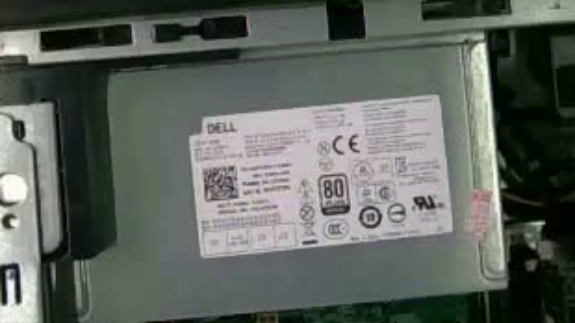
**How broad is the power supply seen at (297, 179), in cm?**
About 7.5cm.

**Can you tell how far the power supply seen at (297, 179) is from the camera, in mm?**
About 223mm.

